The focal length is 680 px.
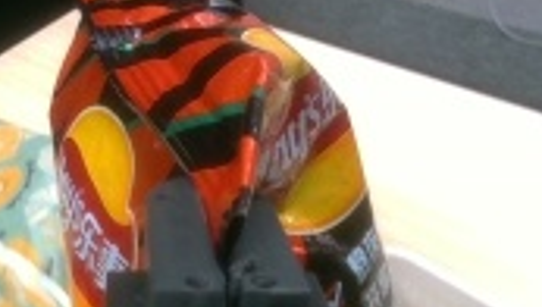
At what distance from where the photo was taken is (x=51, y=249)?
0.420 metres

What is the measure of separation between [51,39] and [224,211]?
0.611m

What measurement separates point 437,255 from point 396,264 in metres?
0.056

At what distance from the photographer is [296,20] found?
179.8 cm

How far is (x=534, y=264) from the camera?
0.420 m

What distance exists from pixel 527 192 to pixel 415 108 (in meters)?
0.104

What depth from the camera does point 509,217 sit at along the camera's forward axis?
446 mm

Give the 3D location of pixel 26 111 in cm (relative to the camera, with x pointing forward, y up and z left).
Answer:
(57.3, 3.8, 21.3)

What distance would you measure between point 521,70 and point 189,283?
1582 millimetres

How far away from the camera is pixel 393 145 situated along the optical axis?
0.501m

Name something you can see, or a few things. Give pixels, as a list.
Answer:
- crisp bag (186, 123)

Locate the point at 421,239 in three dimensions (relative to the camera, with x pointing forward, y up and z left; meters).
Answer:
(0.437, -0.053, -0.089)

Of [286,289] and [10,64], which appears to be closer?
[286,289]

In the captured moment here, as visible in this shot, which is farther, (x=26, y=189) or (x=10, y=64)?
(x=10, y=64)

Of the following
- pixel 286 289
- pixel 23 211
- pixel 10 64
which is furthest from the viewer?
pixel 10 64

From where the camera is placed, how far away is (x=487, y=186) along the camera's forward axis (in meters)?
0.467

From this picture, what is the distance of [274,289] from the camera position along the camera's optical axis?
0.080m

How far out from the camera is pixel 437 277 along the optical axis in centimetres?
36.8
